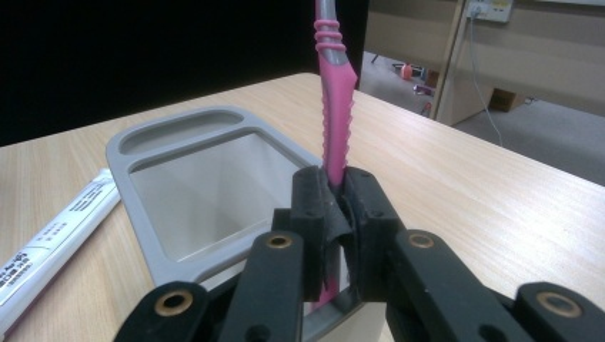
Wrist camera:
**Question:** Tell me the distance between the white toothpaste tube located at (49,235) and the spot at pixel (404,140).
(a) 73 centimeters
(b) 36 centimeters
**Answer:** (b)

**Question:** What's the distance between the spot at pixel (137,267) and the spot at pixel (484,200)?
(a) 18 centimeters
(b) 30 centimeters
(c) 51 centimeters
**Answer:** (b)

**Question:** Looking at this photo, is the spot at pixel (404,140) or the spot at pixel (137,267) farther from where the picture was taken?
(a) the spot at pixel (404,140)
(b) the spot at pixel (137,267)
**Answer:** (a)

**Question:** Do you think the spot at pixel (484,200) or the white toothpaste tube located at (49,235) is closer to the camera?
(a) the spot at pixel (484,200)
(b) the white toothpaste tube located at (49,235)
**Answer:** (b)

